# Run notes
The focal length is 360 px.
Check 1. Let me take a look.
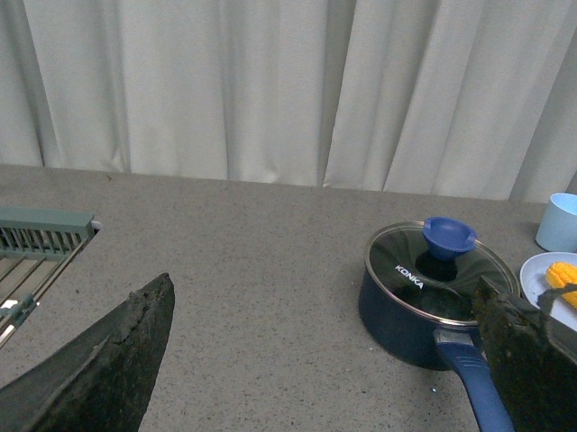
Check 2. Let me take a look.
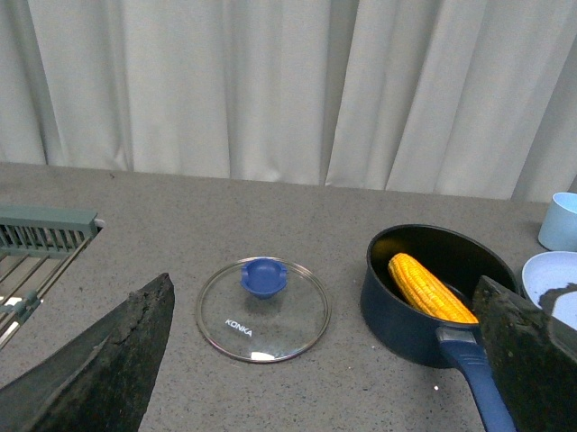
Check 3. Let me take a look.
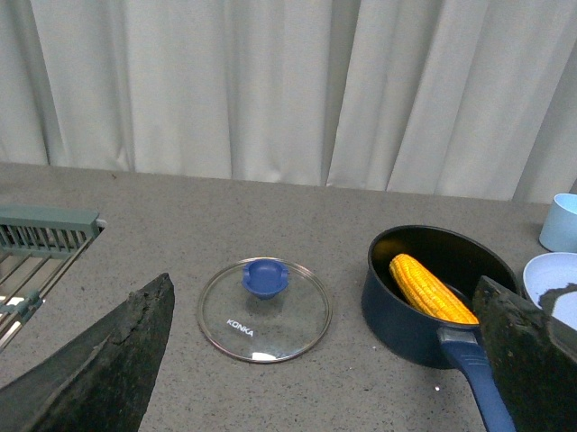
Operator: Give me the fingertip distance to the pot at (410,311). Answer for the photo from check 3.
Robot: The pot at (410,311) is 29.8 centimetres away.
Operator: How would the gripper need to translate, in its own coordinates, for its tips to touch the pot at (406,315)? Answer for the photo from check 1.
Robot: To get to the pot at (406,315): 11.1 centimetres right, 20.1 centimetres down and 19.2 centimetres forward.
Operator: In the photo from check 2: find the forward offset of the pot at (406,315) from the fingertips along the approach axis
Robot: 19.4 centimetres along the approach axis.
